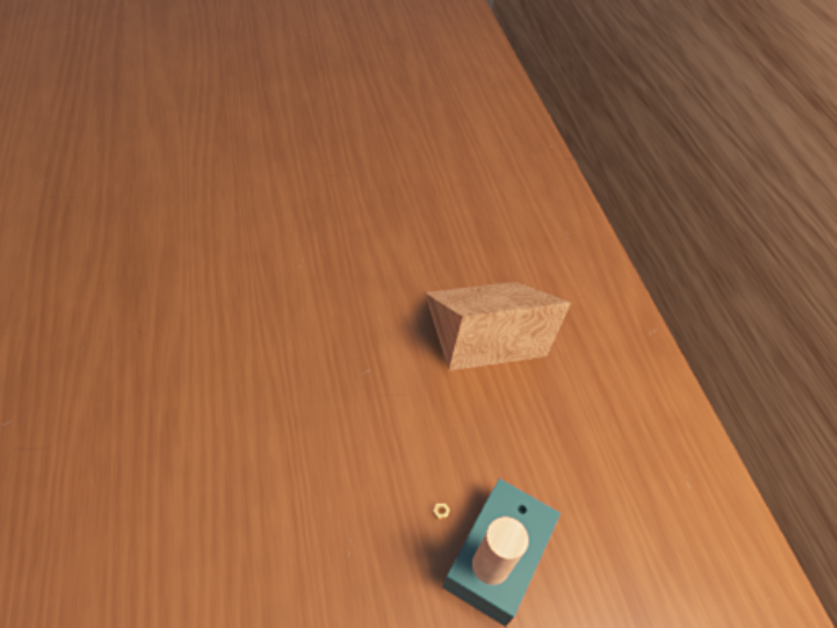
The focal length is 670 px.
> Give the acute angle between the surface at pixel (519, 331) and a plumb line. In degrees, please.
0
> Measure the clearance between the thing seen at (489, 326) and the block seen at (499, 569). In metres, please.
0.104
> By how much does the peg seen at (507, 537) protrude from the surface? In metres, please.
0.051
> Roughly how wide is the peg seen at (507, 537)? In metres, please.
0.023
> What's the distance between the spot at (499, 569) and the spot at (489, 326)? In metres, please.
0.177
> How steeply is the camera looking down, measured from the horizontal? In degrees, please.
52
